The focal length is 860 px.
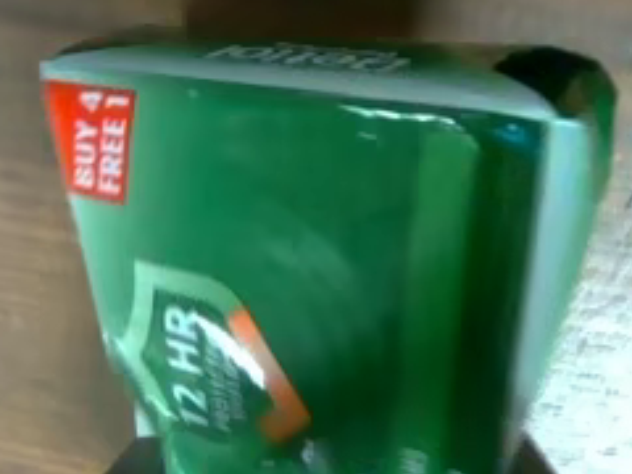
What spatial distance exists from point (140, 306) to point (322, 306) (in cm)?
2.0

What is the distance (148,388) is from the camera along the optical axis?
0.294 ft

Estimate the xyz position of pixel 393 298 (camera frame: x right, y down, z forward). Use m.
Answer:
(0.007, 0.005, 0.076)

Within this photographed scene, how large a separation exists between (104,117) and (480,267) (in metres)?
0.038

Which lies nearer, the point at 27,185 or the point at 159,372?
the point at 159,372

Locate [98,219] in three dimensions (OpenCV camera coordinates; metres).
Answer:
(-0.022, -0.002, 0.086)

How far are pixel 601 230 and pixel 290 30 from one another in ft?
0.161

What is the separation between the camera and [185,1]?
4.18 inches

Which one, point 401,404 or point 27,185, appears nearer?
point 401,404

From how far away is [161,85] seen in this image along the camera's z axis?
0.078 m

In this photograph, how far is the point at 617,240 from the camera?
0.116 meters

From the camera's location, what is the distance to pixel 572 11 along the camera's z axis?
10.4 cm

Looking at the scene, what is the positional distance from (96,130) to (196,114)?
0.012 m

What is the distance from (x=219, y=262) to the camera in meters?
0.081

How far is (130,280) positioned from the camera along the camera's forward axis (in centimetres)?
8.6

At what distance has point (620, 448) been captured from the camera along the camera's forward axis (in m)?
0.130

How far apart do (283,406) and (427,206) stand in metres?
0.025

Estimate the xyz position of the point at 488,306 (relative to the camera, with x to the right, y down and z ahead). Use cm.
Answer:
(1.5, 0.6, 7.4)

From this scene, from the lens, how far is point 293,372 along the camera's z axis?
82mm
